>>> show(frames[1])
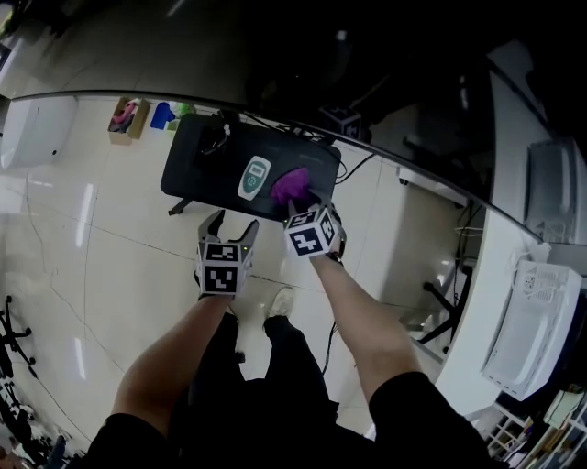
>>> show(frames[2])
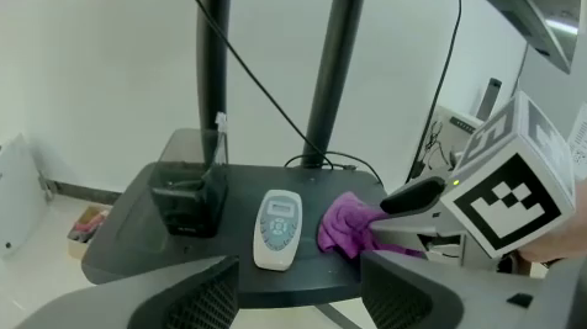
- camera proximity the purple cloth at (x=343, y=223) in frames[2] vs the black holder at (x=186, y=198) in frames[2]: the black holder
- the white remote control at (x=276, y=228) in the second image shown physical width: 55 millimetres
